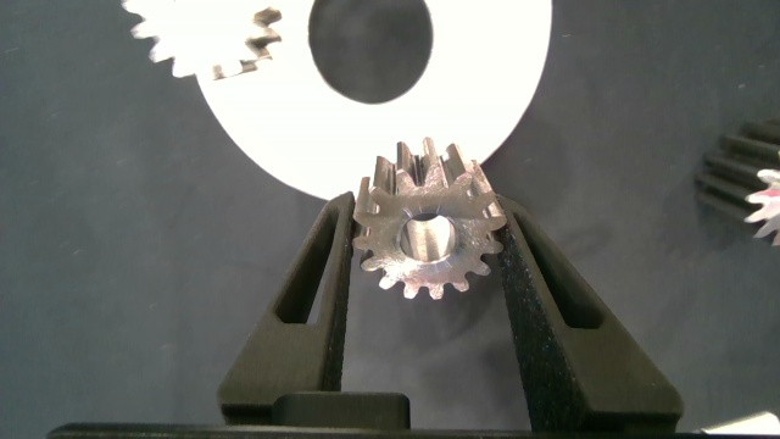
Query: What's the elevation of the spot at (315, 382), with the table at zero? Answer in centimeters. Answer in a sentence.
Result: It's 12.4 centimetres up.
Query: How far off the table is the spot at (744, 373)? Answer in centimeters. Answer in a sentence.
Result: Its height is 0.0 centimetres.
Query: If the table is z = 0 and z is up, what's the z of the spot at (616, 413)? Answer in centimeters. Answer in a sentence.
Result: It's 13.0 centimetres up.
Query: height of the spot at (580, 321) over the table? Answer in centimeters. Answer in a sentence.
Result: Its height is 10.6 centimetres.
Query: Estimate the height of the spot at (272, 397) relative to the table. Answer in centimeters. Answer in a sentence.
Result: Its height is 12.6 centimetres.
